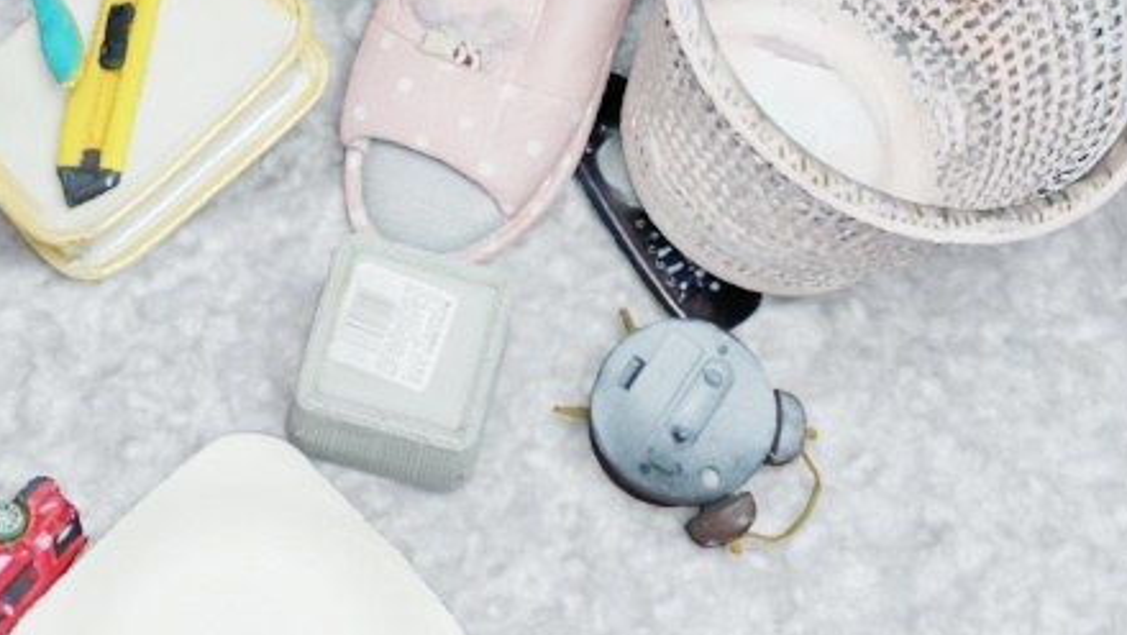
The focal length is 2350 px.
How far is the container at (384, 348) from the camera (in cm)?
102.3
